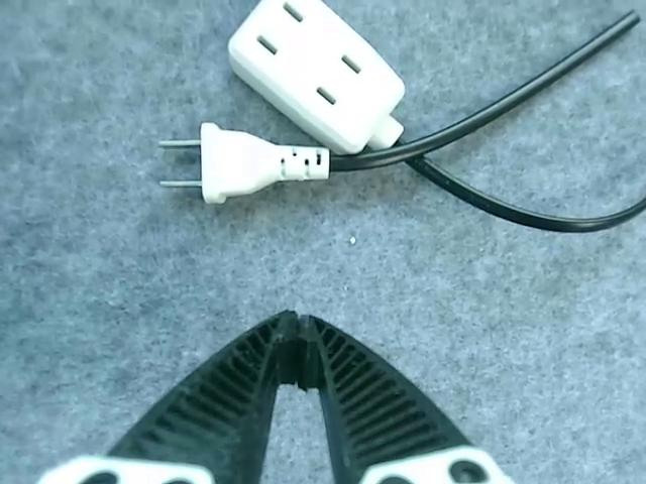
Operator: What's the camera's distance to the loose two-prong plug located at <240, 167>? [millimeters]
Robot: Approx. 138 mm
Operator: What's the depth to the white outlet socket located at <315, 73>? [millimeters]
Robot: Approx. 134 mm
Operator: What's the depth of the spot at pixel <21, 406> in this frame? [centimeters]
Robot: Approx. 14.5 cm
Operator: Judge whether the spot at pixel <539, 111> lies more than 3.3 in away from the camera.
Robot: Yes
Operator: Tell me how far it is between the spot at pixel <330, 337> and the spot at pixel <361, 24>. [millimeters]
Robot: Approx. 107 mm
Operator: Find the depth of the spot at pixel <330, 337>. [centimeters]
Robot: Approx. 11.9 cm
